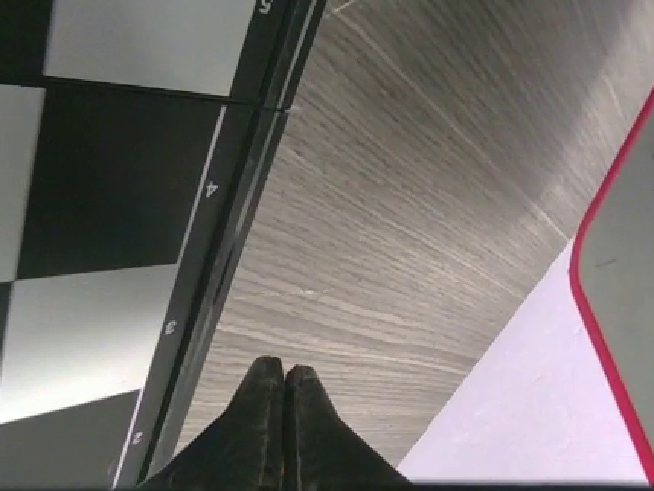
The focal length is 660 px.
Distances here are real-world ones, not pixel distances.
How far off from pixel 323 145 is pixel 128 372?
0.081 meters

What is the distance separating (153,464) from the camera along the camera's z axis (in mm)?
175

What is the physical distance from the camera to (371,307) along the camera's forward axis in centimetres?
25.5

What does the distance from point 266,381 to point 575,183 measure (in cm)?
24.5

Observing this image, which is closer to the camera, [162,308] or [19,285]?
[19,285]

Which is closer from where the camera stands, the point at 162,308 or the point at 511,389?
the point at 162,308

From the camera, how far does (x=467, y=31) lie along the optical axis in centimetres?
20.3

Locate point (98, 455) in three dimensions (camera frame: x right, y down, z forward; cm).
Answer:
(-5.7, 5.2, 15.9)

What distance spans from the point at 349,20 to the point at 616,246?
15.6 centimetres

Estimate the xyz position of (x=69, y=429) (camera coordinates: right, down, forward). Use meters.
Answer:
(-0.059, 0.042, 0.146)

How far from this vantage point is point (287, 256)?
201mm

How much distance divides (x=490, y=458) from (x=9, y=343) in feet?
1.070

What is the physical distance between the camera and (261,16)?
0.125m

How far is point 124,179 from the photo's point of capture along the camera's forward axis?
12.2 cm

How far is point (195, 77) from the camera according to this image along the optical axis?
0.122 meters

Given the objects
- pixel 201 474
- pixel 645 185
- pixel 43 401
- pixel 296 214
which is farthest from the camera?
pixel 645 185

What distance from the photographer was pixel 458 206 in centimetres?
25.8

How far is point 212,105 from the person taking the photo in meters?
0.128

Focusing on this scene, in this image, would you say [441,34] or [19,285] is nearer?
[19,285]

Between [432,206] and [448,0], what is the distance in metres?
0.077

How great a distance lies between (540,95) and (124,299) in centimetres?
18.1

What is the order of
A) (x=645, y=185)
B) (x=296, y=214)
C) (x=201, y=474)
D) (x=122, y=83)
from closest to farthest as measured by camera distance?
(x=201, y=474), (x=122, y=83), (x=296, y=214), (x=645, y=185)

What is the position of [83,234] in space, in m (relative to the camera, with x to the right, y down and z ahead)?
(-0.046, -0.002, 0.122)
